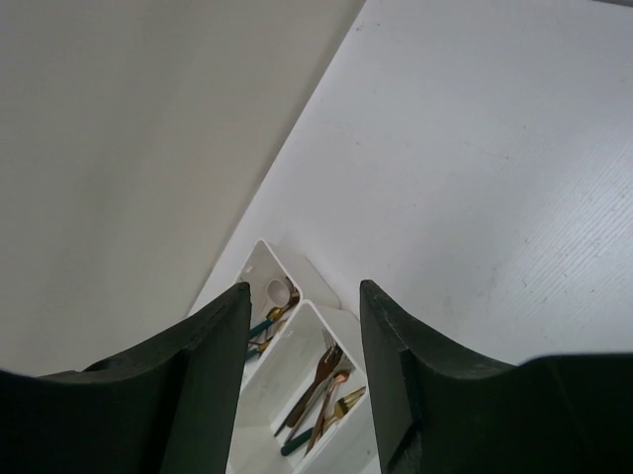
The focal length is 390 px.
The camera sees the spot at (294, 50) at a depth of 0.66 meters.
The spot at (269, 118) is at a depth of 0.71 meters.
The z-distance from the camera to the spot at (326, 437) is 0.43 meters.
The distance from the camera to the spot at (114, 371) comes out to 0.07 meters.
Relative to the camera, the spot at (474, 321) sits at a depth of 0.43 meters.
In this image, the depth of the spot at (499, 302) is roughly 0.42 meters.
